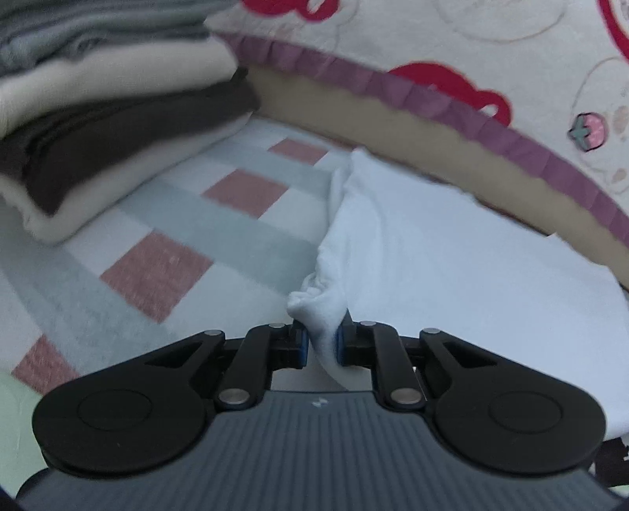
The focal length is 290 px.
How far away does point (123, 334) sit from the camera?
159 mm

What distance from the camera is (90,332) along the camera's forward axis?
15.1cm

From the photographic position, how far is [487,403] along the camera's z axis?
0.176 ft

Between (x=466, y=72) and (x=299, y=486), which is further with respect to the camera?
(x=466, y=72)

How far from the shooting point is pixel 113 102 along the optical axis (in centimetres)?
17.9

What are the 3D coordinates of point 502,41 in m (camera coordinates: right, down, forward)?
(0.237, -0.271, 0.248)

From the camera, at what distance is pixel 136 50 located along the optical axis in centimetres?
16.4

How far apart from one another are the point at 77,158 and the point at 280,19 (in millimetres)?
382

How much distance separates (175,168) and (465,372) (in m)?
0.338

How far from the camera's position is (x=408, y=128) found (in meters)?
0.383

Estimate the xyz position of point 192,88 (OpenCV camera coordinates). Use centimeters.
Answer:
(-13.8, -17.7, 26.2)

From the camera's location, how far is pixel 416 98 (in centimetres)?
35.2

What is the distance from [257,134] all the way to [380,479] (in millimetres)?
442

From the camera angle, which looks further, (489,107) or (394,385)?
(489,107)

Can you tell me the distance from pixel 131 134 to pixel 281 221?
0.167 m

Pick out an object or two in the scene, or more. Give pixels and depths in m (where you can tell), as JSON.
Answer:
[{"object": "white garment", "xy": [452, 267]}, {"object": "quilted cover", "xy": [511, 59], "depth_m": 0.255}, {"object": "checked sheet", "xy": [177, 267], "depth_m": 0.210}]

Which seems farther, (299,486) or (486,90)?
(486,90)

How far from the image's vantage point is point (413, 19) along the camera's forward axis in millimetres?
289
